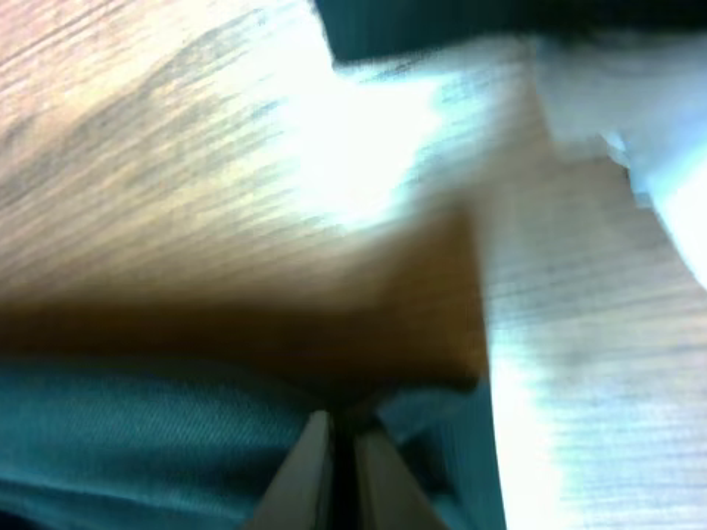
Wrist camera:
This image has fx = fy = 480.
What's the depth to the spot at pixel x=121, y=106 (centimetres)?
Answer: 16.5 centimetres or so.
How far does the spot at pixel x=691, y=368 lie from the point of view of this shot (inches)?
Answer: I'd say 5.9 inches.
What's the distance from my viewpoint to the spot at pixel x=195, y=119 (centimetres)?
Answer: It's about 16.0 centimetres away.
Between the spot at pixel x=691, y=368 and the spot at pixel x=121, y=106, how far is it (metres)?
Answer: Straight line: 0.207 metres.
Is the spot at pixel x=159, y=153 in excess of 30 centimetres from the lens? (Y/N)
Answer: N
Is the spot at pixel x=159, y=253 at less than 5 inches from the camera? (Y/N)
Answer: N
